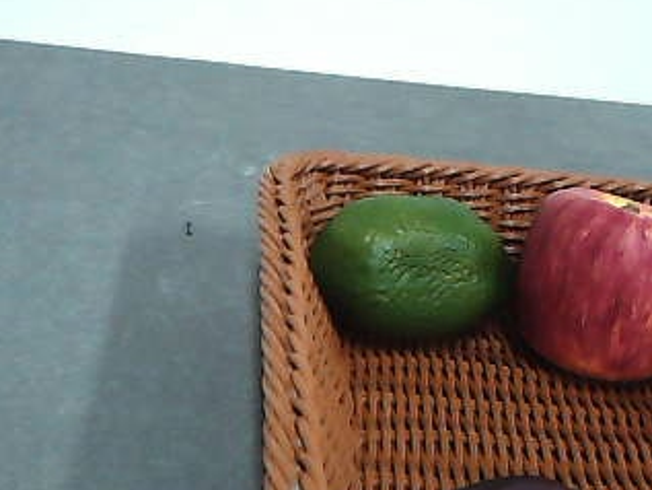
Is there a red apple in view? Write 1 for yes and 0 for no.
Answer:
1
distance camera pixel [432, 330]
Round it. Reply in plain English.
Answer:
Roughly 14 in from the viewpoint.
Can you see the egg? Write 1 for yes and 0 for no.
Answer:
0
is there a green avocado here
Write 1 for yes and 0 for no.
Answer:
1
